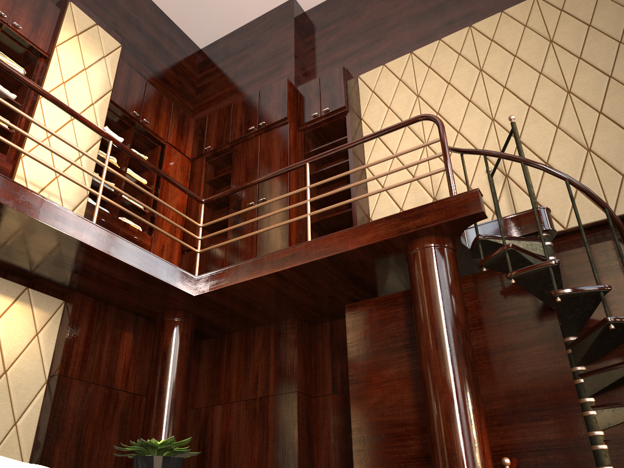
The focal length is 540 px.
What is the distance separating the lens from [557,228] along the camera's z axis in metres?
3.90

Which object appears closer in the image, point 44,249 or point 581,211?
point 44,249

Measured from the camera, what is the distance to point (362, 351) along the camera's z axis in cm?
368

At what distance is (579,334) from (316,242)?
1675 millimetres

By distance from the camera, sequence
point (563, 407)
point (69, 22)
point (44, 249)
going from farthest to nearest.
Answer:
point (69, 22)
point (44, 249)
point (563, 407)

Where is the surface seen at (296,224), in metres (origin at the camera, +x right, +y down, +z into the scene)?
(-0.14, -0.08, 4.83)

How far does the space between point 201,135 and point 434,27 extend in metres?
2.69

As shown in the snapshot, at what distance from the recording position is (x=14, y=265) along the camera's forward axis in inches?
141

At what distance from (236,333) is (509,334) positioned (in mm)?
2414

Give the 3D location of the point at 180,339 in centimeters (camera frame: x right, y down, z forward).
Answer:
(-103, 82, 422)

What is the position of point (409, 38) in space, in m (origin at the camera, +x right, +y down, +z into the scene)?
(1.00, -2.02, 5.58)

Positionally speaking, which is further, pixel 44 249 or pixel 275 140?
pixel 275 140

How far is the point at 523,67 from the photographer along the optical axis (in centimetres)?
464

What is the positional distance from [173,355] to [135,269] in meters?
0.85

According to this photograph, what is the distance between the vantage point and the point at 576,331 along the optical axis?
117 inches

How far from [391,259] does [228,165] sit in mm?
2823

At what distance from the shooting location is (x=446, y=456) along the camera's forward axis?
275cm

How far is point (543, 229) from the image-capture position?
3300 mm

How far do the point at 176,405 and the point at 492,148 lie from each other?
321 centimetres

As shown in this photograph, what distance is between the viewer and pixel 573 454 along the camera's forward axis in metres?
2.79

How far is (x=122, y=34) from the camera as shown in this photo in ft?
19.4

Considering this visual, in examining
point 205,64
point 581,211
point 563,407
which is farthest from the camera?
point 205,64

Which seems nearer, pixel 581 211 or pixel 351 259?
pixel 351 259
